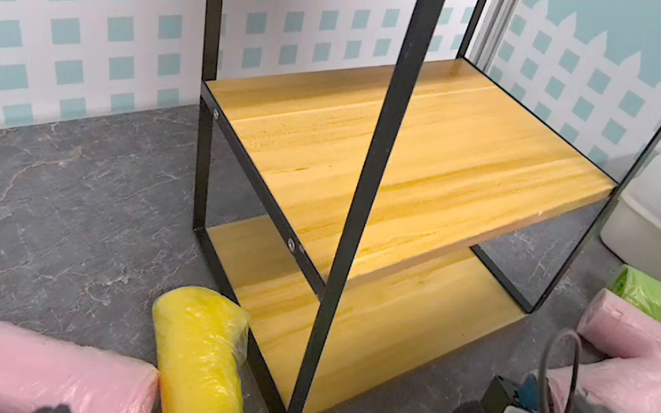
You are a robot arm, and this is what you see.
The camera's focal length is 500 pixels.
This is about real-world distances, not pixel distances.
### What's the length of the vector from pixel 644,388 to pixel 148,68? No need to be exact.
It's about 62 cm.

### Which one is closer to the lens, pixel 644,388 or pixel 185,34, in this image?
Going with pixel 644,388.

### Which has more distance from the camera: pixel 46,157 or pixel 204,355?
Pixel 46,157 lies farther out.

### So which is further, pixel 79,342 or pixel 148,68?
Pixel 148,68 sits farther back.

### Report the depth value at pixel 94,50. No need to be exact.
That's 58 cm.

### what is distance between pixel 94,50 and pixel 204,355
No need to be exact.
40 cm or so.

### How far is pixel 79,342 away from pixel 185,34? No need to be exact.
Looks like 38 cm.

